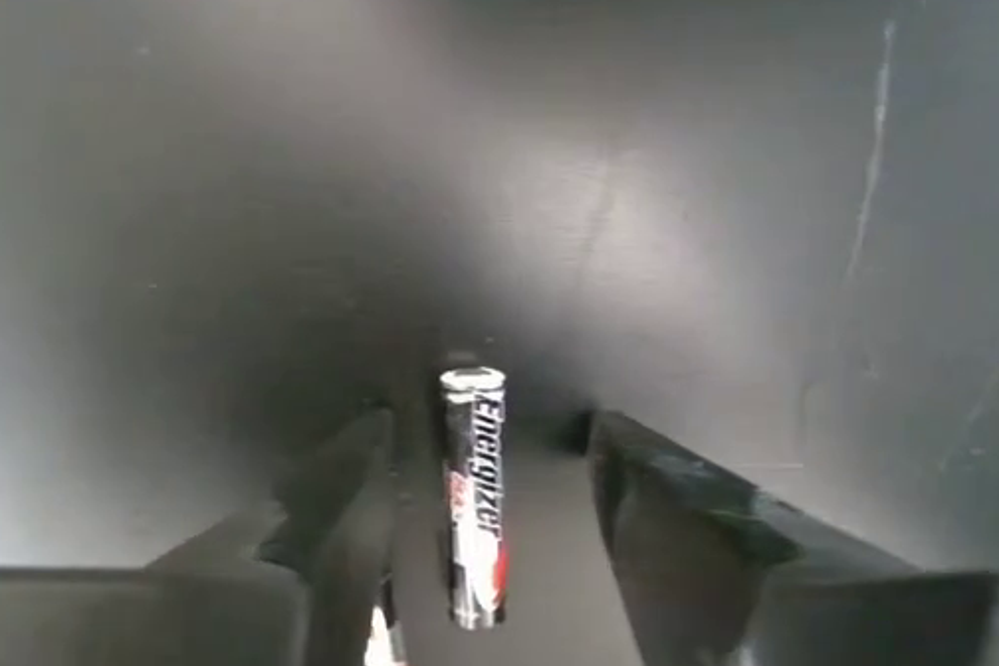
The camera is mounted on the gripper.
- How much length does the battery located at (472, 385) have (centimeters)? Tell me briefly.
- The length of the battery located at (472, 385) is about 4.5 centimeters.
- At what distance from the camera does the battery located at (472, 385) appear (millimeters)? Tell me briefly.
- The z-distance from the camera to the battery located at (472, 385) is 105 millimeters.
